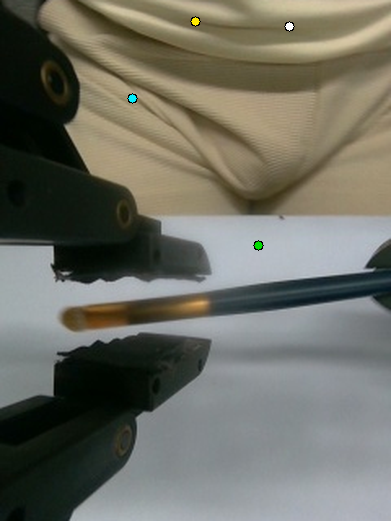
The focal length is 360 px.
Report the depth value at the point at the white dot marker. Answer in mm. 226
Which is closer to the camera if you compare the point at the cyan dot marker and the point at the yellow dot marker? point at the yellow dot marker
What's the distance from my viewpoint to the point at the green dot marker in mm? 215
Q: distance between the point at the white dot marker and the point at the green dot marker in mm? 140
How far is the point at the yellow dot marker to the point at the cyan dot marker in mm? 68
